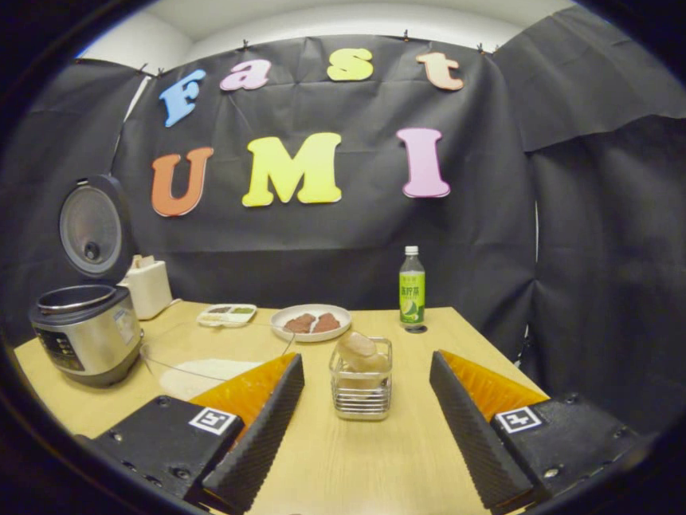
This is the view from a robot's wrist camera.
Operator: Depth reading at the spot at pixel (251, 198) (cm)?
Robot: Close to 84.3 centimeters.
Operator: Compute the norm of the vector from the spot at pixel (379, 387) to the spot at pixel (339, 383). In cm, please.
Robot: Roughly 5.1 centimeters in a straight line.
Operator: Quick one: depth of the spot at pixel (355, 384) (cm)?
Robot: About 28.3 centimeters.
